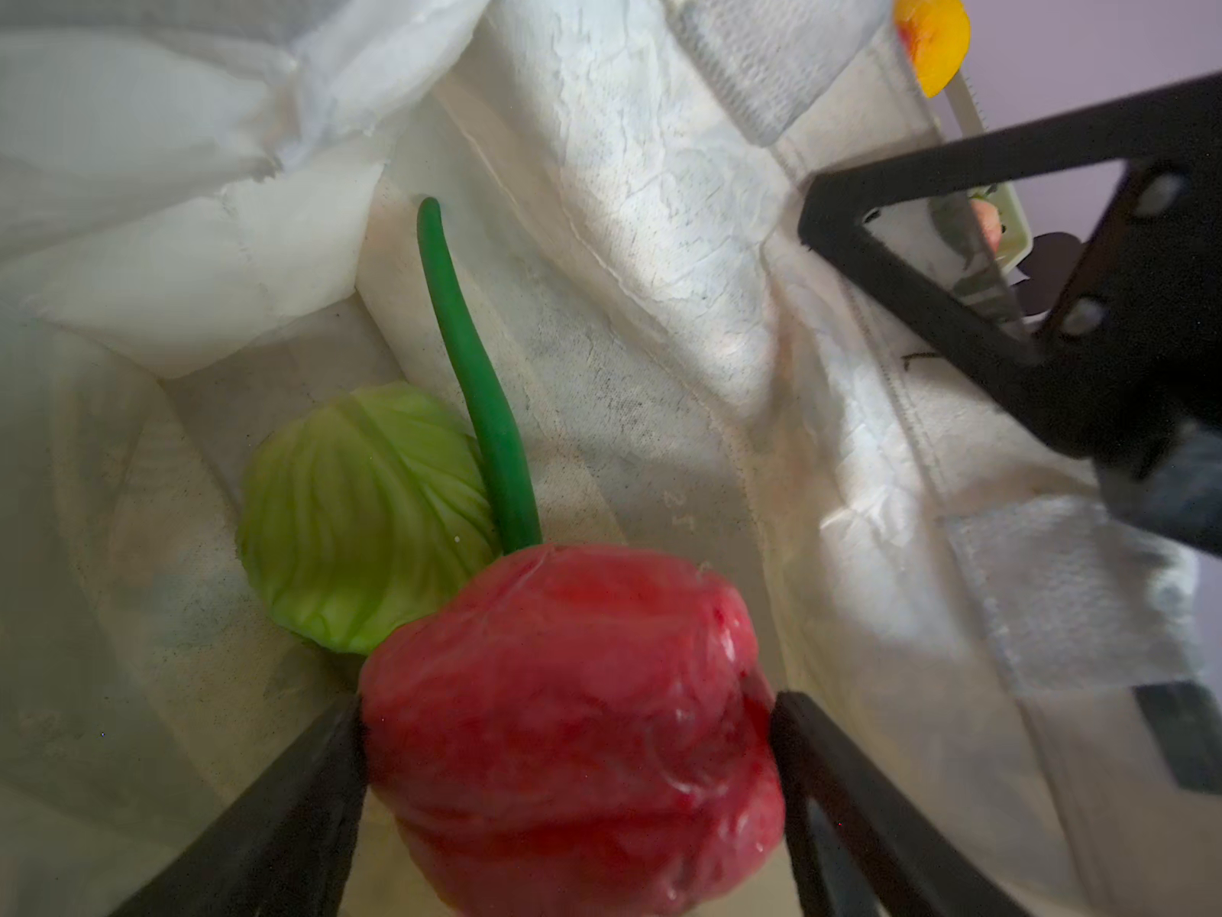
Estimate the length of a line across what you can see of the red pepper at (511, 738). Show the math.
True size ~ 6.8 cm
Edges: (366, 751), (769, 716)
Size in pixels = sqrt((769 - 366)**2 + (751 - 716)**2) = 405 px
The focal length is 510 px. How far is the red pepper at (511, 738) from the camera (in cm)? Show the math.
Distance from the camera = focal length * true size / size in pixels = 510 * 6.8 / 405 = 8.6 cm
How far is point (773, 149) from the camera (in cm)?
12.7
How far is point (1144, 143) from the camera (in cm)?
9.1
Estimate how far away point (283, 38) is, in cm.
6.5
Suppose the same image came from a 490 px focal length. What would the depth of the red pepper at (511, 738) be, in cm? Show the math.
Distance from the camera = focal length * true size / size in pixels = 490 * 6.8 / 405 = 8.2 cm
